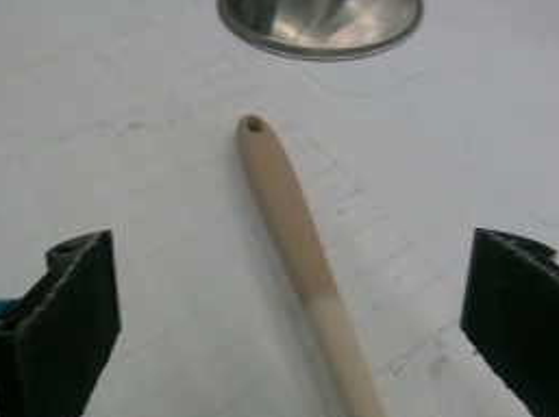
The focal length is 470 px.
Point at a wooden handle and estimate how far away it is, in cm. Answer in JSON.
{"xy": [270, 181], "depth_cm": 22.6}
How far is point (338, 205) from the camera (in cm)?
23.5
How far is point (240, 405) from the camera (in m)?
0.180
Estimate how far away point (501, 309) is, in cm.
9.2
